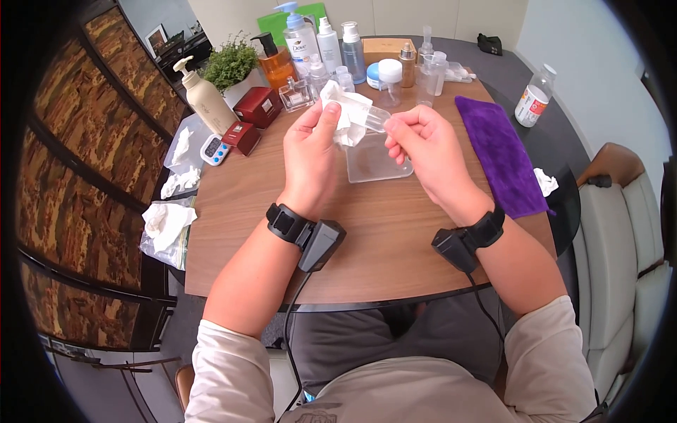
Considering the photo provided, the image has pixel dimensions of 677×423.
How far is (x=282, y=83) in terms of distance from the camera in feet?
1.428

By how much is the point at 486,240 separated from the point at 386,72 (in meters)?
0.345

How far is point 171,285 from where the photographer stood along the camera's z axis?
977 millimetres

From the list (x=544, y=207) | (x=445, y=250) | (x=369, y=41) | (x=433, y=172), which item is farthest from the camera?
(x=369, y=41)

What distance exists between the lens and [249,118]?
1.405ft

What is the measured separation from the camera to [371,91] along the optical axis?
0.450 m

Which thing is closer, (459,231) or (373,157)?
(459,231)

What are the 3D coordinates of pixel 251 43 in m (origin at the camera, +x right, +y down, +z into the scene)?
(-0.238, -0.417, 0.379)

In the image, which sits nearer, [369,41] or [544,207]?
[544,207]

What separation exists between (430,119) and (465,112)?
252 millimetres

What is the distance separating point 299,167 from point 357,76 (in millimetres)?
350

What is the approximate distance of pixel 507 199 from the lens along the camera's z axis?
0.307m

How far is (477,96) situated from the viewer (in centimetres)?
41.4

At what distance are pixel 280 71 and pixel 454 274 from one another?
538 mm

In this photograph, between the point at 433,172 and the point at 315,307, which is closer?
the point at 433,172

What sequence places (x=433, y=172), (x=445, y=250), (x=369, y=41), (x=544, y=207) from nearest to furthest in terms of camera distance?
(x=433, y=172)
(x=445, y=250)
(x=544, y=207)
(x=369, y=41)

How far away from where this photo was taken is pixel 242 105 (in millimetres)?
420

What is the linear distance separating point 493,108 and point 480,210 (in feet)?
1.166

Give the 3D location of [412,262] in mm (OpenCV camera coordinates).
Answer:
(97, 75, 308)

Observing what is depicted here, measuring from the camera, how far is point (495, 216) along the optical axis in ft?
0.719

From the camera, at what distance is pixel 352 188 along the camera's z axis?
0.360 m

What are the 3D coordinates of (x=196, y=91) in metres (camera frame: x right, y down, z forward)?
(-0.304, -0.243, 0.310)

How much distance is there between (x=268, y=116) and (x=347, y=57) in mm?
228
